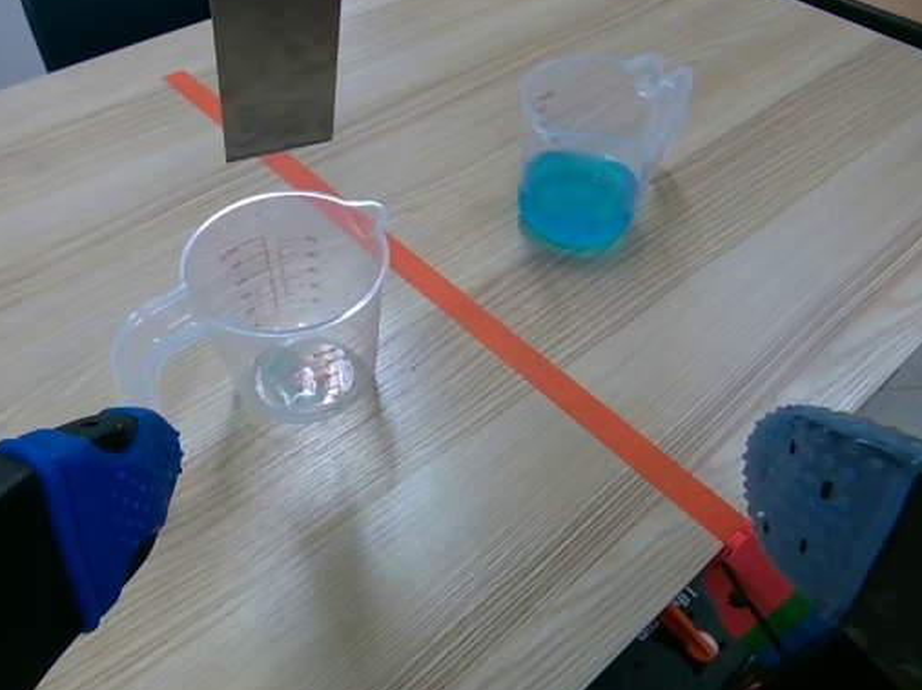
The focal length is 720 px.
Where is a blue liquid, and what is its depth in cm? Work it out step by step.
Pixel: (576, 195)
Edge pixels: (520, 187), (633, 212)
Apparent size = sqrt((633 - 520)**2 + (212 - 187)**2) = 116 px
True size ~ 7.1 cm
Distance from the camera = focal length * true size / apparent size = 720 * 7.1 / 116 = 44.1 cm
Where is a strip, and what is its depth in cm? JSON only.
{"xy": [678, 485], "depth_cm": 35.6}
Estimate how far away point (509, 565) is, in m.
0.330
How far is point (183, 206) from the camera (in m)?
0.480
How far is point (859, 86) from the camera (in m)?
0.587
